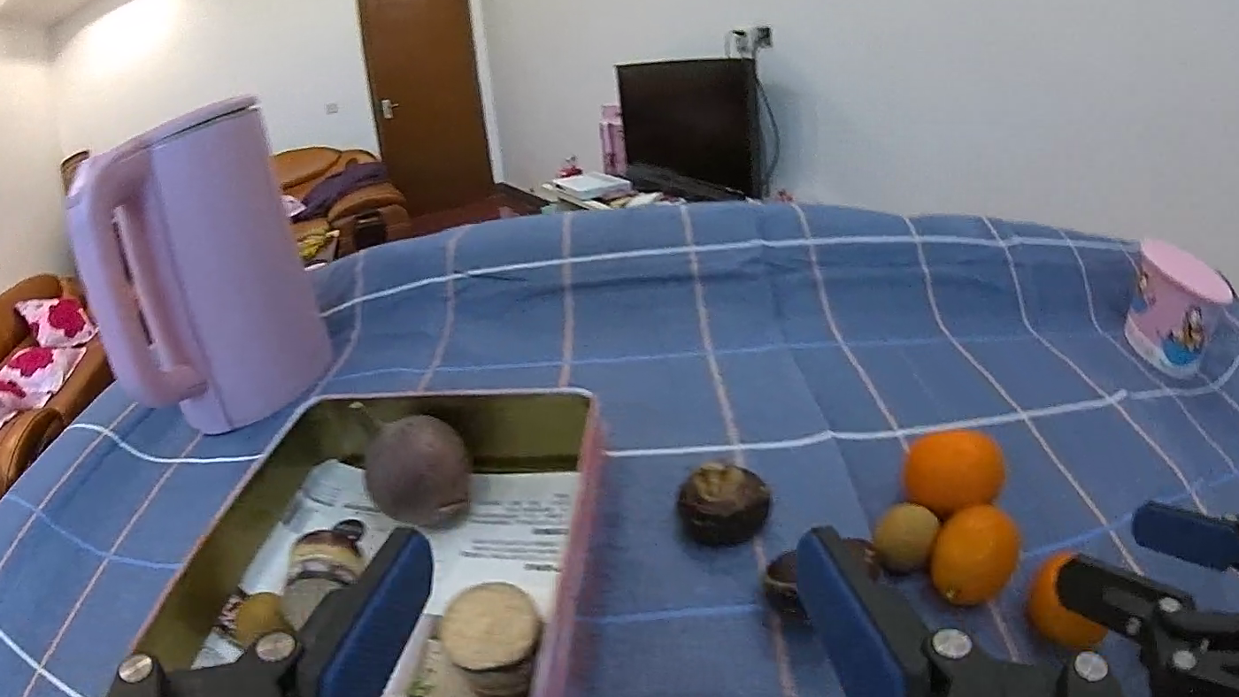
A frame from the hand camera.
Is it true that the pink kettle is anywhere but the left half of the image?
No.
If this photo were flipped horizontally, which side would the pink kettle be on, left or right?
Right.
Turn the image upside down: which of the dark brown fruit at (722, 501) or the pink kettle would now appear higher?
The dark brown fruit.
